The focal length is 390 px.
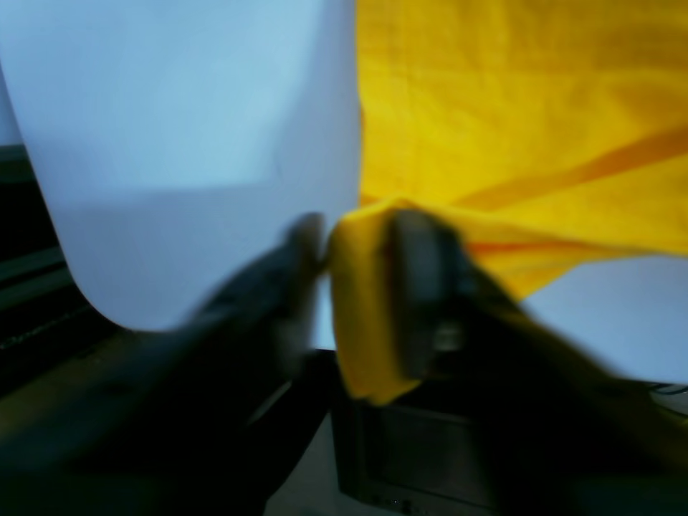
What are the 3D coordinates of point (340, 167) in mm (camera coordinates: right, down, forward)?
(-2, -43, 187)

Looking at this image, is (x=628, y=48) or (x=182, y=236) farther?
(x=182, y=236)

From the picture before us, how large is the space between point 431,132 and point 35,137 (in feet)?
0.88

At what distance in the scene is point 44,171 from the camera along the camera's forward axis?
0.28 meters

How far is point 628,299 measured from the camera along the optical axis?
0.15m

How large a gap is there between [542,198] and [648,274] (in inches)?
2.10

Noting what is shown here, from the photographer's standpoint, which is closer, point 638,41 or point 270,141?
point 638,41

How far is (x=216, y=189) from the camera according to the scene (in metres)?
0.22

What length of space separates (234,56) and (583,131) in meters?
0.16

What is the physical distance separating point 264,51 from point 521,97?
4.60 inches

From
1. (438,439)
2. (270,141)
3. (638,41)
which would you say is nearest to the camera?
(638,41)

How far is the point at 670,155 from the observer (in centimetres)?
13.6

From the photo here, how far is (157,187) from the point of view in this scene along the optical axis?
0.788 feet

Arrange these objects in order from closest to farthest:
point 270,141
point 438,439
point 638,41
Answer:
point 638,41
point 270,141
point 438,439

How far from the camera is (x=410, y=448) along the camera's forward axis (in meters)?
0.60

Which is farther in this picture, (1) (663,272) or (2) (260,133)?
(2) (260,133)

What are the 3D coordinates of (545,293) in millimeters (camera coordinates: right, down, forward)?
(88, 16, 165)

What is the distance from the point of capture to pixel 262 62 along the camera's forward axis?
187 mm

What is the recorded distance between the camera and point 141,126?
0.23 metres

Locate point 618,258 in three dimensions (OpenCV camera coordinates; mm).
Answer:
(111, 0, 150)

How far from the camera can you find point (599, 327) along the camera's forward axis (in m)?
0.16

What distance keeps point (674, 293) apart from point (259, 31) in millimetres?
211

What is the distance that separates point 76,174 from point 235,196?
0.13 meters
